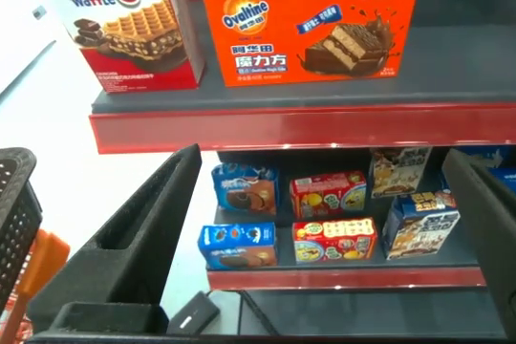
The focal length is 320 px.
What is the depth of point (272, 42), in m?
0.28
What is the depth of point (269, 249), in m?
0.61
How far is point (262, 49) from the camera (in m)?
0.29
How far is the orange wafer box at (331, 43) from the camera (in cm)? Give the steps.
Actual size ≈ 17.2 cm
Endpoints: (215, 43), (404, 43)
Size in the image = 404 - 215 = 189 px
Distance from the camera = focal length · actual size / size in the image = 320 · 17.2 / 189 = 29.1 cm
